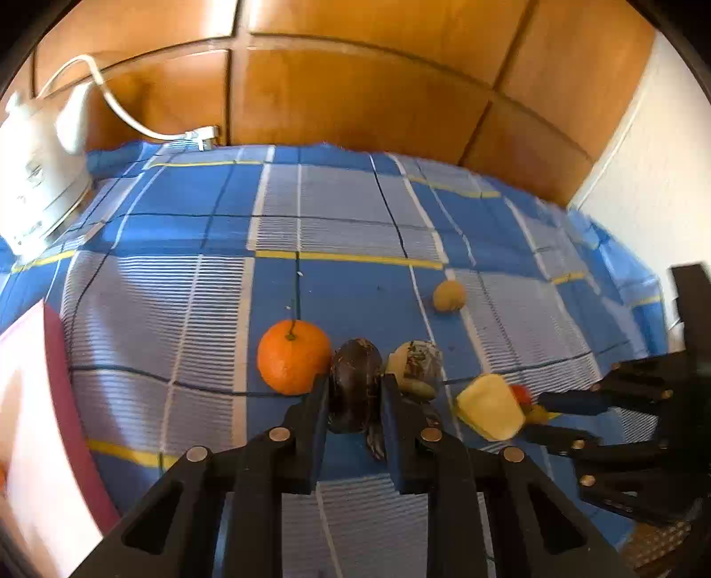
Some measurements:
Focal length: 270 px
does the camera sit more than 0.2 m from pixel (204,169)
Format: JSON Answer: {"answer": true}
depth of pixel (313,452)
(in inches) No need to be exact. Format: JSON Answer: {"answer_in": 3}
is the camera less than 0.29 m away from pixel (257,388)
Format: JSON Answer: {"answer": true}
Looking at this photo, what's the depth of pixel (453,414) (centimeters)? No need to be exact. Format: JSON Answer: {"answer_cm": 16}
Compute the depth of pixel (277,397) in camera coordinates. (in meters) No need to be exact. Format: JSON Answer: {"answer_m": 0.15}
